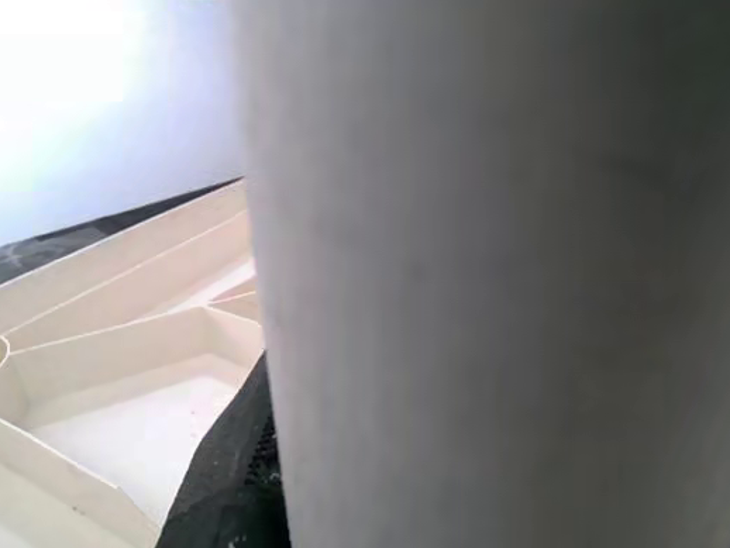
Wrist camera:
<question>Could you figure out which of point (543, 30) and point (190, 489) is farther away?
(A) point (190, 489)
(B) point (543, 30)</question>
<answer>(A)</answer>
<question>What's the distance between point (608, 376) and point (386, 145)?
(A) 4.1 inches
(B) 2.1 inches
(C) 1.1 inches</question>
<answer>(C)</answer>
<question>Less than 4 inches from the camera: is that where point (261, 64) is?
(A) No
(B) Yes</question>
<answer>(B)</answer>
<question>Please compute the straight-line distance between point (687, 58) and point (472, 271). Answer in inches.</question>
<answer>0.9 inches.</answer>
<question>What distance separates point (190, 489) from point (261, 64)?
(A) 3.6 inches
(B) 1.9 inches
(C) 6.8 inches</question>
<answer>(B)</answer>
